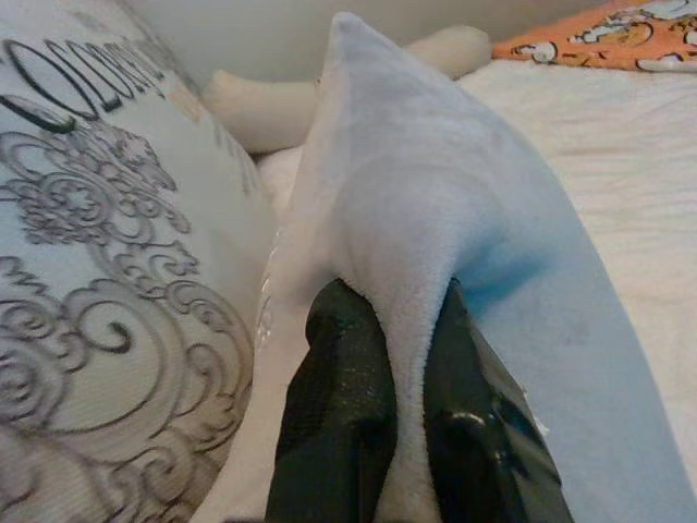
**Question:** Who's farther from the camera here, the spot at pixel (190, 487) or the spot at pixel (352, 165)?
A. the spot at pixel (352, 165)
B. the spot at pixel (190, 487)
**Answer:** B.

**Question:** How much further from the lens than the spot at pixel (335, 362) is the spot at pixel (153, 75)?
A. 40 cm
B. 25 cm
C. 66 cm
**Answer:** A.

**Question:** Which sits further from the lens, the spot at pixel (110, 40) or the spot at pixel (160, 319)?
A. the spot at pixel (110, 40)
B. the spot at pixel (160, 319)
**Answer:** A.

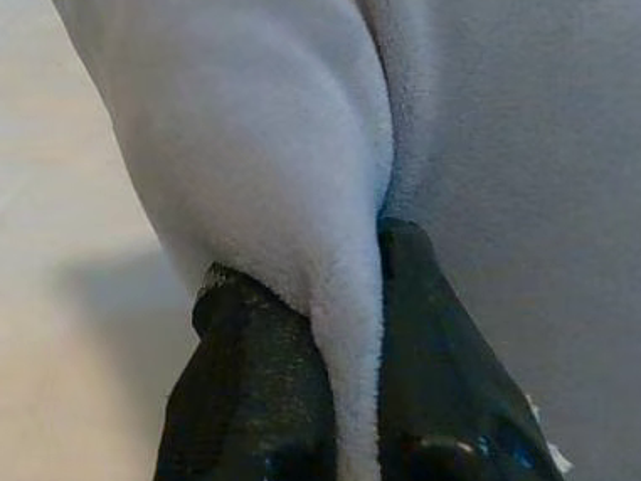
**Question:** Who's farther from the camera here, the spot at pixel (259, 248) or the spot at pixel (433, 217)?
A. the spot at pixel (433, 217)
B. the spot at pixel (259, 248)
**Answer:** A.

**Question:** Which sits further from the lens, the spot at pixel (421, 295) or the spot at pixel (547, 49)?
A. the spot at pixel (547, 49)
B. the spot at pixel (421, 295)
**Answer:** A.

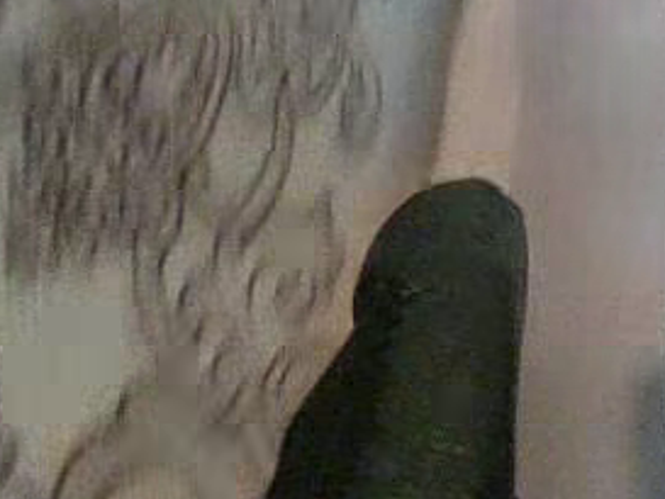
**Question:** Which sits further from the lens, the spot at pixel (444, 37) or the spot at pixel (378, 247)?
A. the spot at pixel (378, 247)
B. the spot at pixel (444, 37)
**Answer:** B.

